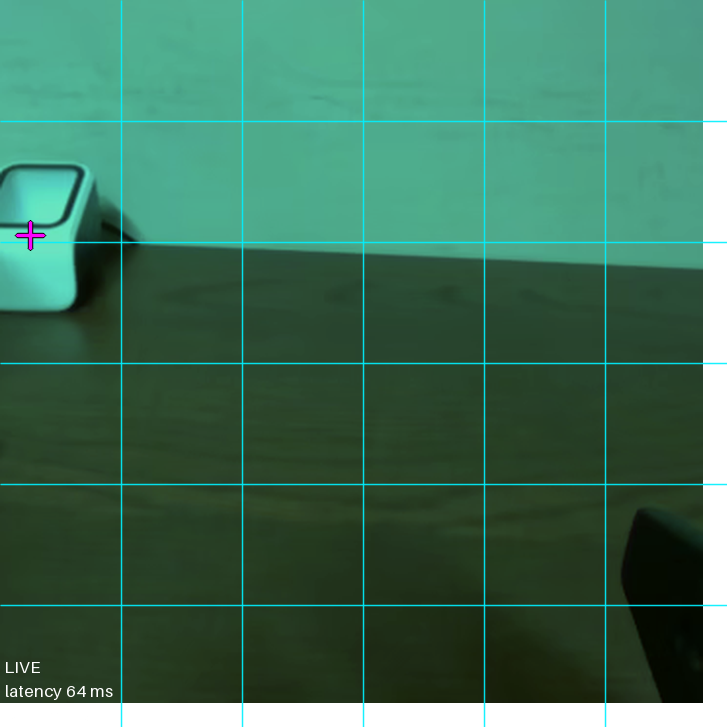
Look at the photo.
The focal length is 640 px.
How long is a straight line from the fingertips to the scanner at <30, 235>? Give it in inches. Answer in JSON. {"result_in": 17.2}
